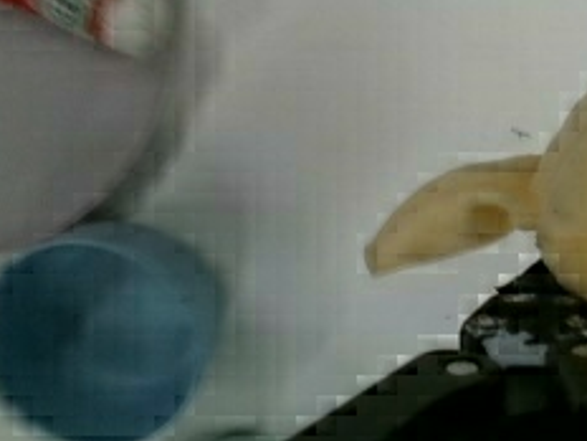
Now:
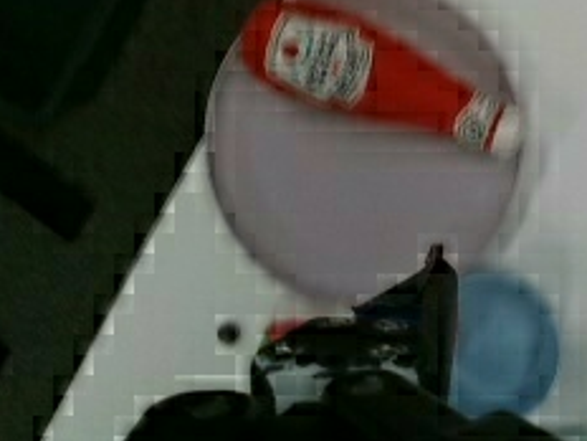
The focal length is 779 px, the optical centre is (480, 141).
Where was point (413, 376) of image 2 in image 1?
on the gripper
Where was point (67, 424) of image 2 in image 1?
out of view
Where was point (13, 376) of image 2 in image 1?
out of view
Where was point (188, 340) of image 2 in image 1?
out of view
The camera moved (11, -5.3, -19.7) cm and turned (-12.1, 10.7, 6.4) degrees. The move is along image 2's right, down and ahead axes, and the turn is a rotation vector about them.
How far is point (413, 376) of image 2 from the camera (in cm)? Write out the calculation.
Match in image 1: it moves with the camera, so can't triangulate
Depth ≈ 10.8 cm
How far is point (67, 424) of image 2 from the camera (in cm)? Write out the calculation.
Match in image 1: out of view, so can't triangulate
Depth ≈ 58.2 cm
